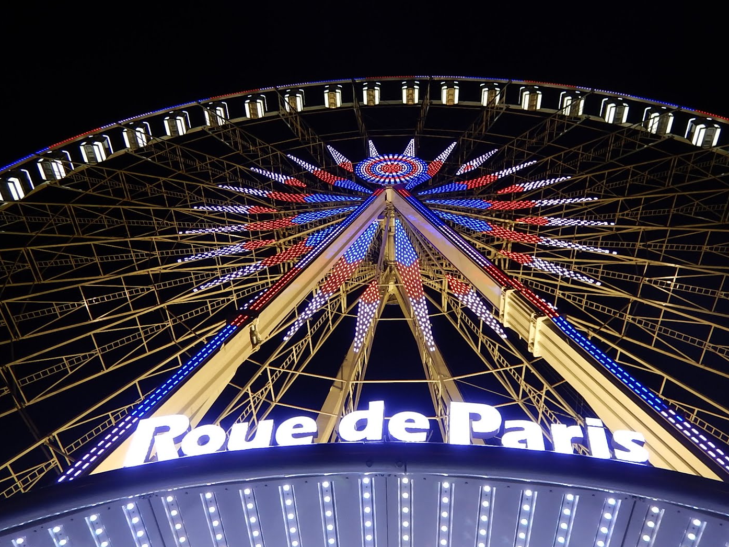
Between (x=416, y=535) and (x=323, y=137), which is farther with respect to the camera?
(x=323, y=137)

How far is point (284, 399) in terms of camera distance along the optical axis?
3217 cm

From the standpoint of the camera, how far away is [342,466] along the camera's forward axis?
5.13 m

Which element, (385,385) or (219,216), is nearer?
(219,216)

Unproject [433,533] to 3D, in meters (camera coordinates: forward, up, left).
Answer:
(5.54, -2.58, -0.69)

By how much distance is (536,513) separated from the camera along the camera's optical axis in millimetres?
5207

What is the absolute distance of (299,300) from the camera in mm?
9314

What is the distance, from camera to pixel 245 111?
1699 cm

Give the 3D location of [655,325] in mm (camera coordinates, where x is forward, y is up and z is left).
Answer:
(12972, -1202, -6708)

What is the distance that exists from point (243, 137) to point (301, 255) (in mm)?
7243

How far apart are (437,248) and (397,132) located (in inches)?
426

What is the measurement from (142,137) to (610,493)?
1457 cm

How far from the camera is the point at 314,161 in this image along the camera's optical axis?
18390 mm

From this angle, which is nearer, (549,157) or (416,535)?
(416,535)

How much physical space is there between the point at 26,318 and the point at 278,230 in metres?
5.81

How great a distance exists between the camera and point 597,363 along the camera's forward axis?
687 centimetres

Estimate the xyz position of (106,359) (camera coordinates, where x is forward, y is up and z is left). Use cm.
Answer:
(2841, -432, 1301)

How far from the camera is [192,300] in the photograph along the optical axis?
12.5m

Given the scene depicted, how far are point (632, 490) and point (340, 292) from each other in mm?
9874

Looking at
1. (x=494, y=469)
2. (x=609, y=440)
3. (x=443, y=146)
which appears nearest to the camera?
(x=494, y=469)

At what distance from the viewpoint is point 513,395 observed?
10.6 m

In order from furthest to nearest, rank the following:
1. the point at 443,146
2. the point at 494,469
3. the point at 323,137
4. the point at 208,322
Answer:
the point at 443,146 > the point at 208,322 > the point at 323,137 > the point at 494,469

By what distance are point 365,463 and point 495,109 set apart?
14.2m
